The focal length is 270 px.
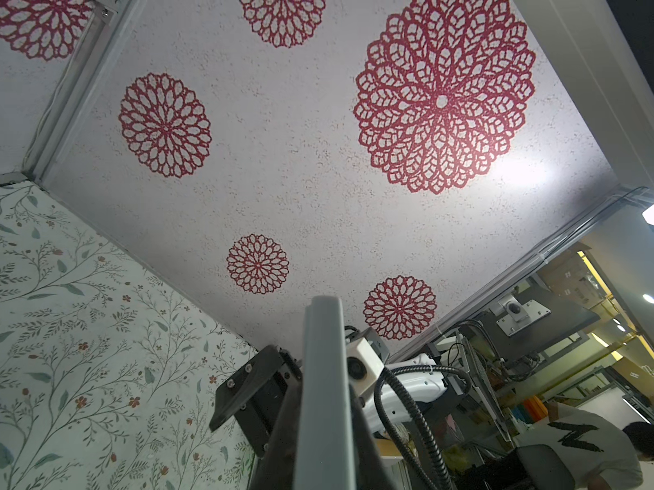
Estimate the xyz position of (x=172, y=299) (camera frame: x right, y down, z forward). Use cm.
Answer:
(-38.4, 12.7, 67.5)

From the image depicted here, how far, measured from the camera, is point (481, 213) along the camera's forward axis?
2.323 ft

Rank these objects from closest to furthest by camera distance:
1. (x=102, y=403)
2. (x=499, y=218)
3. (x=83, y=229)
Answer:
(x=102, y=403), (x=83, y=229), (x=499, y=218)

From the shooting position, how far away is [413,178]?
0.672m

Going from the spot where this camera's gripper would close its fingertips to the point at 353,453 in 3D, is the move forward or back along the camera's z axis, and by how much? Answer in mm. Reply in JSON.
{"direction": "back", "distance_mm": 29}

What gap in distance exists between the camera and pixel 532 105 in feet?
2.029

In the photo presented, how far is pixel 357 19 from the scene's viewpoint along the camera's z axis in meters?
0.554

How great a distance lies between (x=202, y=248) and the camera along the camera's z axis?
2.407 feet

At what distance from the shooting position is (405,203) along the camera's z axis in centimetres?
69.6

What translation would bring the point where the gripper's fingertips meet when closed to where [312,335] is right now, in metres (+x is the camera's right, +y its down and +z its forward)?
(-0.001, -0.025, -0.012)

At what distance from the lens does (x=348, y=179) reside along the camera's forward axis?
2.201ft

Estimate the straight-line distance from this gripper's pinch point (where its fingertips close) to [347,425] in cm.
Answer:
3.1

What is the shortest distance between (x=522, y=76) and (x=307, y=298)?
0.708m

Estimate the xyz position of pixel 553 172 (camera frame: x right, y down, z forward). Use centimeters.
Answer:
(54.4, -16.4, 67.4)

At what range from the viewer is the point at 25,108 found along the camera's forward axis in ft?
1.751

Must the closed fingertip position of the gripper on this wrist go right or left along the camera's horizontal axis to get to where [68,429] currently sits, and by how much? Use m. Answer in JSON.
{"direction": "left", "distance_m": 0.371}

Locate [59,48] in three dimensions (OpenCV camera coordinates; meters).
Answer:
(-0.512, -0.354, 0.511)

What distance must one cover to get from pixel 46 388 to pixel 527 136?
1010 millimetres

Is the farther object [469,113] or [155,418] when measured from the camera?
[469,113]

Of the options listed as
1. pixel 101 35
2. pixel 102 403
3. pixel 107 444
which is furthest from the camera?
pixel 101 35

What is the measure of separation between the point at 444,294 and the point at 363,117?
0.507 metres

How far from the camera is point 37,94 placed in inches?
20.98

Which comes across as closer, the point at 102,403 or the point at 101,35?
the point at 102,403

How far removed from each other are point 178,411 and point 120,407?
9.9 cm

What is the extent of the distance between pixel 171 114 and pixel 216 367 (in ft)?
1.818

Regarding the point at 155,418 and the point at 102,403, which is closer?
the point at 102,403

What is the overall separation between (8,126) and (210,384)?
642 millimetres
